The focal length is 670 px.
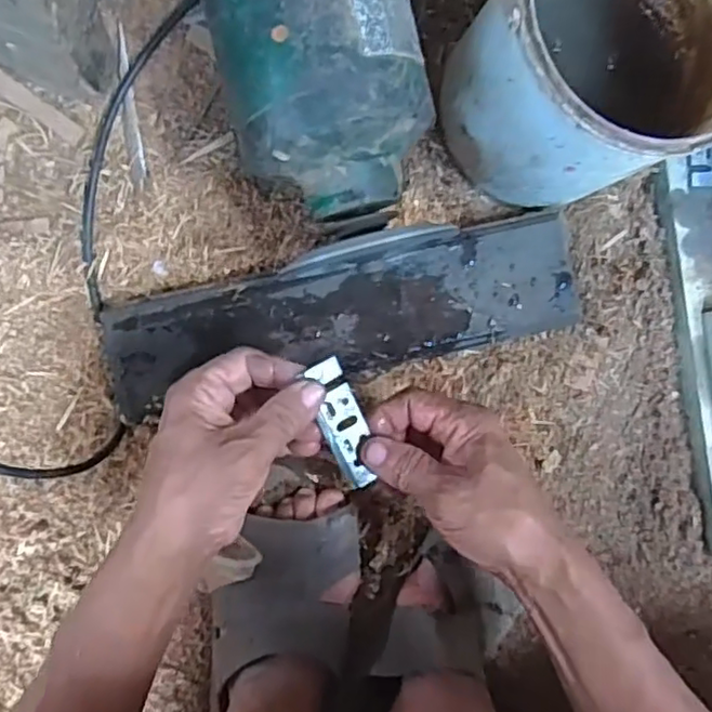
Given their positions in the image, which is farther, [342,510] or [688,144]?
[342,510]

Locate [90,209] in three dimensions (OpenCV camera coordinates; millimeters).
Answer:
(-216, -119, 545)

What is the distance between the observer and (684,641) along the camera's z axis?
0.61m

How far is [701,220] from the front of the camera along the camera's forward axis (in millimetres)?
576

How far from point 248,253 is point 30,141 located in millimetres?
198

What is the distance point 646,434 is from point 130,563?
1.481 ft

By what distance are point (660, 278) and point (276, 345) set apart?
0.34 metres

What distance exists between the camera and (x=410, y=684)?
0.50 metres

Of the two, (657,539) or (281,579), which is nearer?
(281,579)

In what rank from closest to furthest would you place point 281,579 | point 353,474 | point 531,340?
point 353,474 → point 281,579 → point 531,340

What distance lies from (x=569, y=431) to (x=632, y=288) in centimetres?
13.7

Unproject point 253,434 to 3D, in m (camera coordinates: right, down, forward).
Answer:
(-0.056, 0.043, 0.370)

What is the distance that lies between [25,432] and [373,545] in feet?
1.00

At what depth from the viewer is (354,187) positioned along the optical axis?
0.42 m

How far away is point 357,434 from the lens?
412 mm

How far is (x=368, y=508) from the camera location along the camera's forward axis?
0.58m

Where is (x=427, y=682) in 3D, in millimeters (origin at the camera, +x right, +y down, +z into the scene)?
(52, 237, 494)

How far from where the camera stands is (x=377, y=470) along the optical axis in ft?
1.34

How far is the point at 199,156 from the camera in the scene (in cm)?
55.7

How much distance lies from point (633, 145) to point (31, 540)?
1.759 ft

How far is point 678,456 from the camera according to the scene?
0.59 metres

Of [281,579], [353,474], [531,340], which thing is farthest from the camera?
[531,340]

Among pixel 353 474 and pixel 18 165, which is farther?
pixel 18 165
